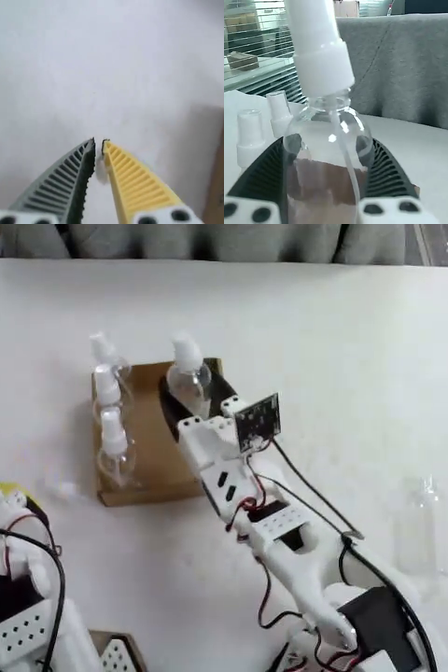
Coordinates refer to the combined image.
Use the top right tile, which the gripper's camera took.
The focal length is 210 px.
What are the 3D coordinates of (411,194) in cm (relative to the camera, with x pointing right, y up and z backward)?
(2.9, -3.2, -8.2)

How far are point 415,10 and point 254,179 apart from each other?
672 millimetres

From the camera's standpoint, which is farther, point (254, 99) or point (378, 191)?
point (254, 99)

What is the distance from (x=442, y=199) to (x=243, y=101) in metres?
0.508

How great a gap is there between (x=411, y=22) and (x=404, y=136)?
7.46 inches

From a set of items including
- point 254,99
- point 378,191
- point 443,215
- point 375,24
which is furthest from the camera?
point 254,99

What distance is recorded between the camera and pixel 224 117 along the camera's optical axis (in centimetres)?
48.6

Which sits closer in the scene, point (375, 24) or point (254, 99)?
point (375, 24)

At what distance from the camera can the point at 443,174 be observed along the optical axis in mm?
296

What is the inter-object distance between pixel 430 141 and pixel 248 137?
30.0cm

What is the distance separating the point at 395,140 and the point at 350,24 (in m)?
0.223

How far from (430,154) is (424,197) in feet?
0.287

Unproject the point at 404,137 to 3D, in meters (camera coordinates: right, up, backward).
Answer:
(0.122, -0.045, -0.377)

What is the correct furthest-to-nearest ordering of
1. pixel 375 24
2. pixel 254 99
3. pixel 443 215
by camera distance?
pixel 254 99 > pixel 375 24 > pixel 443 215

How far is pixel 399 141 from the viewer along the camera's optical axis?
36.9 cm

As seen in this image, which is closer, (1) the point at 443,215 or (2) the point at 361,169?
(2) the point at 361,169

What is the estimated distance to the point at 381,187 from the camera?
0.087m

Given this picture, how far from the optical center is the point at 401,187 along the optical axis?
0.276 feet

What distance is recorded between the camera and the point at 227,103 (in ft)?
1.843

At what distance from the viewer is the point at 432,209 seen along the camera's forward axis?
0.247m

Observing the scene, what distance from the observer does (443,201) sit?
10.13 inches

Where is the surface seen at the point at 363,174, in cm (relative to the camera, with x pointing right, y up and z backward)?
(1.3, -2.9, -9.9)

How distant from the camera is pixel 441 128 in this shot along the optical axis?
1.275 feet
